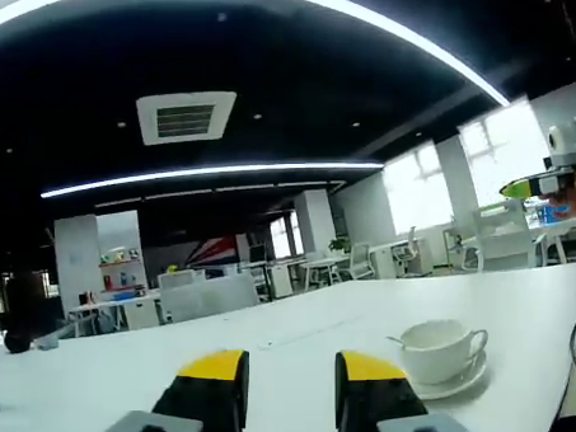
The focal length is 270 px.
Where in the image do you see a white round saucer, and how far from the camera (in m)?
(454, 385), 0.227 m

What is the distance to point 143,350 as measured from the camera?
2.041 feet

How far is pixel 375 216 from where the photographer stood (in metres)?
5.590

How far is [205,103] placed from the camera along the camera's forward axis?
2320 millimetres

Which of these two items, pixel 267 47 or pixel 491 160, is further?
pixel 491 160

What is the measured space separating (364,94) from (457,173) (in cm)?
250.1

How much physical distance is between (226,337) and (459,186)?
4871 millimetres

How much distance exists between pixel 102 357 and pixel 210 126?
2630 mm

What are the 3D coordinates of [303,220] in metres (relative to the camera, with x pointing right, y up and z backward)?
(0.306, -0.090, -5.373)

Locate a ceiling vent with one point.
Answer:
[185, 116]

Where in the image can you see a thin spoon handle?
[396,339]

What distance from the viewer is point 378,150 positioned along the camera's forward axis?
4.897m

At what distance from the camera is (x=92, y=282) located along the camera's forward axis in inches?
146.31

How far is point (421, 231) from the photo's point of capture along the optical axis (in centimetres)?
473.9

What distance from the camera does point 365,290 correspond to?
1.023m

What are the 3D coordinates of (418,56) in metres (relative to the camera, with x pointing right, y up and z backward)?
(1.498, 1.839, -2.410)

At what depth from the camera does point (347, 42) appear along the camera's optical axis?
86.30 inches

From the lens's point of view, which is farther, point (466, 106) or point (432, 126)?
point (432, 126)

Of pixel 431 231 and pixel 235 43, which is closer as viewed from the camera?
pixel 235 43

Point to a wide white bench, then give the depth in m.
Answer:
[277, 347], 0.556 m

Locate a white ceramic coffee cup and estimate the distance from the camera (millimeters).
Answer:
[441,347], 246 millimeters

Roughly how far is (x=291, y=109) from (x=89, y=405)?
3419mm
